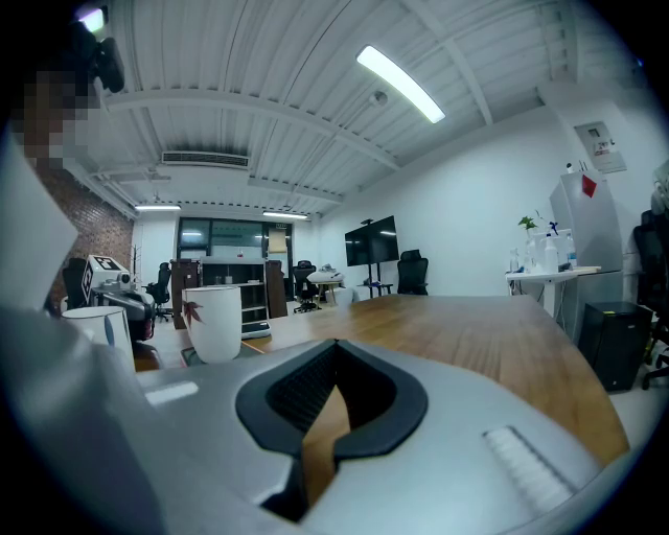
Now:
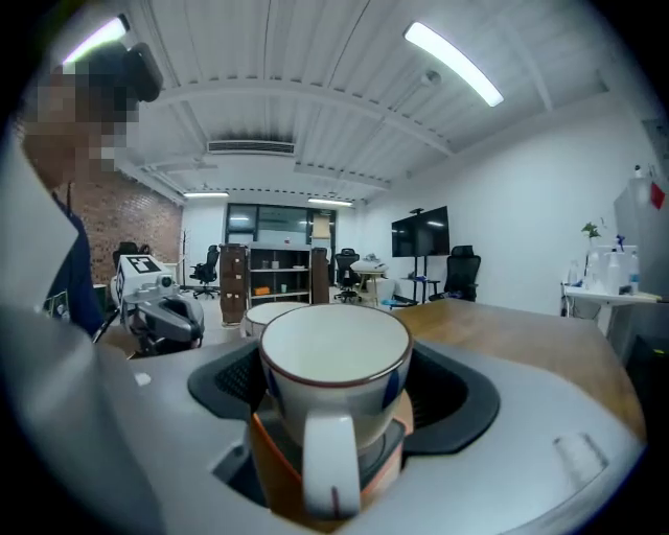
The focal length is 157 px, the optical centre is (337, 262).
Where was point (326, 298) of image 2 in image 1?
[284, 311]
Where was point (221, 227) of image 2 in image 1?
[172, 242]
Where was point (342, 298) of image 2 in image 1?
[302, 311]
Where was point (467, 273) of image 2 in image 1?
[417, 274]
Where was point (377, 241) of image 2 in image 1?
[333, 253]
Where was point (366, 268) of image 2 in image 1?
[322, 278]
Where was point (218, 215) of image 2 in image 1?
[170, 230]
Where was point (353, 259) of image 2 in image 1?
[310, 271]
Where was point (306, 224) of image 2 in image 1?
[262, 238]
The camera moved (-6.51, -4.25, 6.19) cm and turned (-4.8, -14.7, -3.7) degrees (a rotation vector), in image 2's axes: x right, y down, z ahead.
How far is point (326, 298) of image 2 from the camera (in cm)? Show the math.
Same point in image 1: (284, 311)
Lens distortion: small
Without the rotation = (284, 311) rotated by (4.8, 14.7, 3.7) degrees = (324, 293)
Disparity in y = 293 − 298 = -5 px, too small to triangulate
Estimated depth ≈ 216.2 cm
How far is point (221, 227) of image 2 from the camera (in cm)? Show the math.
Same point in image 1: (172, 242)
Lens distortion: too large to triangulate
Estimated depth ≈ 383.0 cm
